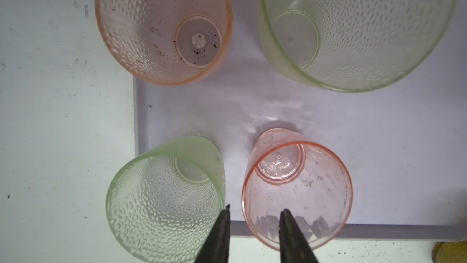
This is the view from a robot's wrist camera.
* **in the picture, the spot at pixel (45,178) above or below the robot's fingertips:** above
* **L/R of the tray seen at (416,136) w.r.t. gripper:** right
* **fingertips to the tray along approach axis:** 0.104 m
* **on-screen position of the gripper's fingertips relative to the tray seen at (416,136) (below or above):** below
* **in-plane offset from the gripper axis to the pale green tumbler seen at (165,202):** 0.076 m to the left / 0.052 m down
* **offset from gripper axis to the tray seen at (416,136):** 0.176 m to the right / 0.023 m down
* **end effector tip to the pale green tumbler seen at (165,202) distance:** 0.107 m
